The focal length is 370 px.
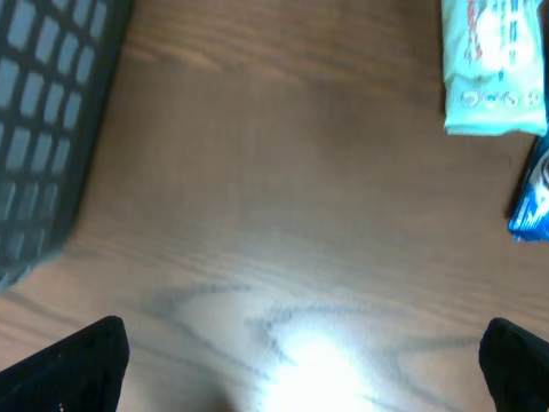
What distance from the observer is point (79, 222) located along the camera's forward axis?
0.346 meters

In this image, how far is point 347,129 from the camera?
31.3 centimetres

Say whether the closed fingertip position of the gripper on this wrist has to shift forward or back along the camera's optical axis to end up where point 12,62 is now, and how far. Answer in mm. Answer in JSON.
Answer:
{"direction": "forward", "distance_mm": 128}

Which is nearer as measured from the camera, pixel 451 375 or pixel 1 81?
pixel 1 81

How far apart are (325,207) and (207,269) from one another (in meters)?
0.116

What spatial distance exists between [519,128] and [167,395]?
1.216ft

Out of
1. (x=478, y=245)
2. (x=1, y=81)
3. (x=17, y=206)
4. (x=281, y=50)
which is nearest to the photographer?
(x=1, y=81)

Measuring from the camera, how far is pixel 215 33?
1.079 feet

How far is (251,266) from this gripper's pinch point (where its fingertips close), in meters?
0.231

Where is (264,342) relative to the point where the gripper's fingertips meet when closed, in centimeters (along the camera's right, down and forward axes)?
(-1.4, 8.4, 22.7)

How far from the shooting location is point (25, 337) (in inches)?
13.92

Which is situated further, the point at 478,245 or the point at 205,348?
the point at 205,348

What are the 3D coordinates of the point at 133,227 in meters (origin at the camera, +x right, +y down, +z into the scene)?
(-0.125, 0.019, 0.339)

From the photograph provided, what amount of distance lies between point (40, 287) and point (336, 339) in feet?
0.890

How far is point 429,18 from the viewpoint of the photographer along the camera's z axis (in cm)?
30.3

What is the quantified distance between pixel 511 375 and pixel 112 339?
0.096m

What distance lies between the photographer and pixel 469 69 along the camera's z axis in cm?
27.4

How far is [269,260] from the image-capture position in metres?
0.322

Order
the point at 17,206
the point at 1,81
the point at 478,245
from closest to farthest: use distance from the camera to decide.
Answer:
the point at 1,81, the point at 17,206, the point at 478,245

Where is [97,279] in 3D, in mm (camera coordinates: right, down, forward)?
(-158, 66, 344)

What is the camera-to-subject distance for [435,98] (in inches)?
11.90

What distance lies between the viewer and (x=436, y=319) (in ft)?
0.990

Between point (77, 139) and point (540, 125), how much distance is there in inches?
14.27

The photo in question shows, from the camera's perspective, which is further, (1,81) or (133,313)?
(133,313)

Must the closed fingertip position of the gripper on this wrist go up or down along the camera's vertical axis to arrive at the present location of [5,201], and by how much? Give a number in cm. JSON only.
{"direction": "up", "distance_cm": 3.6}

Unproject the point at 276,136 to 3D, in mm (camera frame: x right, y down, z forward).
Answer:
(2, -60, 321)

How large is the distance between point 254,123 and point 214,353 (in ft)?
0.668
